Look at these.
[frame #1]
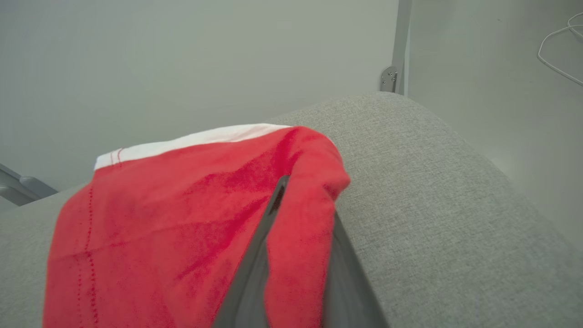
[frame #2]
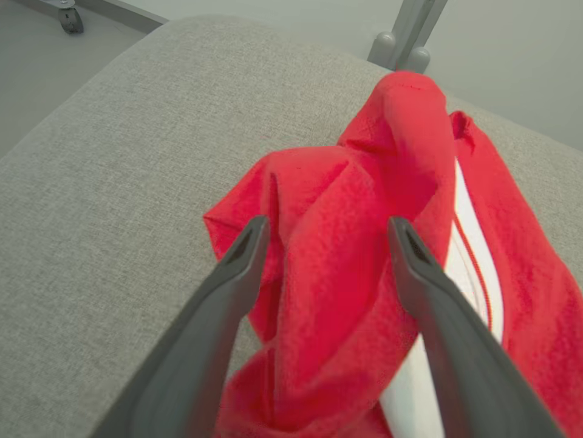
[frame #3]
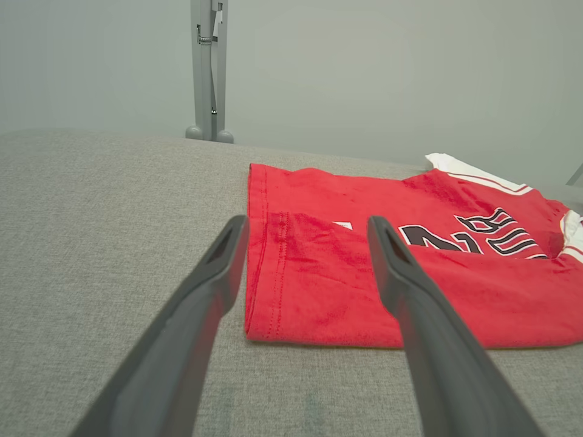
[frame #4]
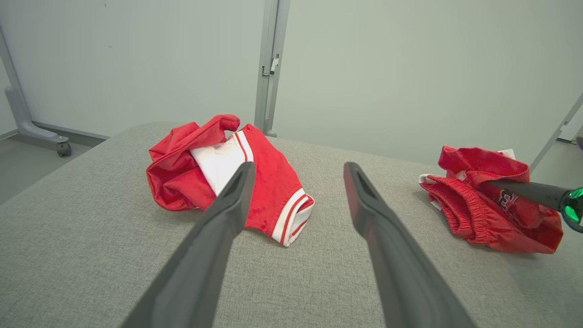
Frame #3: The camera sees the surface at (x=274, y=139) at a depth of 26.7 inches.
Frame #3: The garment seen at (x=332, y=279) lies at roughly 8.2 inches from the camera.
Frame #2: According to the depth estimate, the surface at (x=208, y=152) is 6.9 inches from the camera.
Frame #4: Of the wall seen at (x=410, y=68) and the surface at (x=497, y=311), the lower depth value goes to the surface at (x=497, y=311).
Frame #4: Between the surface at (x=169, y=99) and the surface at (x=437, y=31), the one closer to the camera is the surface at (x=437, y=31).
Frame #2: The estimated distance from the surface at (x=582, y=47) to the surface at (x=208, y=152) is 21.1 inches.
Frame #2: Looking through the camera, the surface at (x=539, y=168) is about 7.4 inches away.
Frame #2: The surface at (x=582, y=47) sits 14.3 inches from the camera.
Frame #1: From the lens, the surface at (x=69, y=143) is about 18.2 inches away.
